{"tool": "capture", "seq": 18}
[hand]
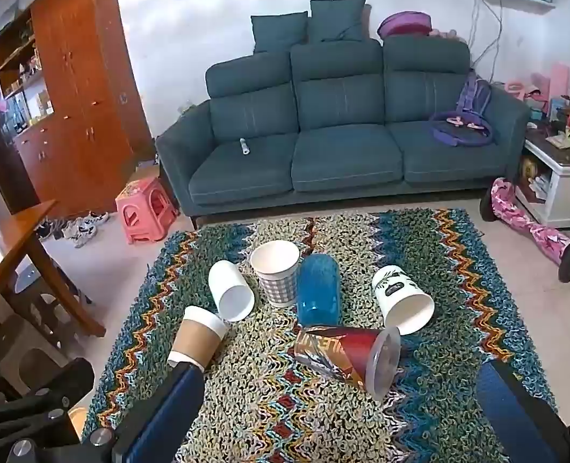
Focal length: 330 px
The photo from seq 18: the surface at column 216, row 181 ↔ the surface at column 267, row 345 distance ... 1.38m
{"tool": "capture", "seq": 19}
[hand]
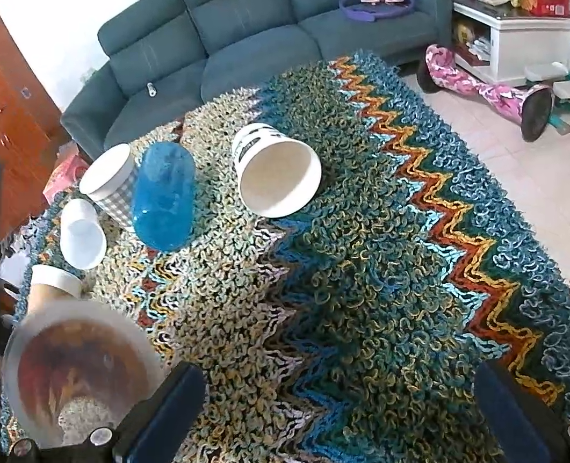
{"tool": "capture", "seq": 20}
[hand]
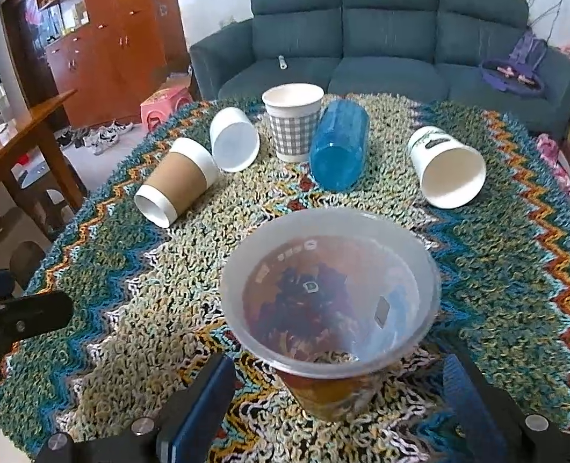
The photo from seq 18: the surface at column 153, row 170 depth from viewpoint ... 2.15m
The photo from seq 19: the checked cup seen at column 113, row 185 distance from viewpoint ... 0.31m
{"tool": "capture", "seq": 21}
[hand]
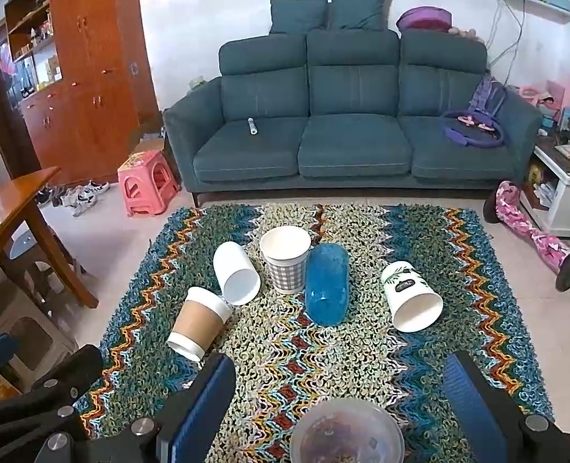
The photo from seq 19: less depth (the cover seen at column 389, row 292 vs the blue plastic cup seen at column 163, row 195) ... the cover
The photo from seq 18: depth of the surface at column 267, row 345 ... 0.45m
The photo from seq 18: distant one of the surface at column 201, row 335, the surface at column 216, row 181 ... the surface at column 216, row 181
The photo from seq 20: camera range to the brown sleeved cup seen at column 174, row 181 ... 0.33m
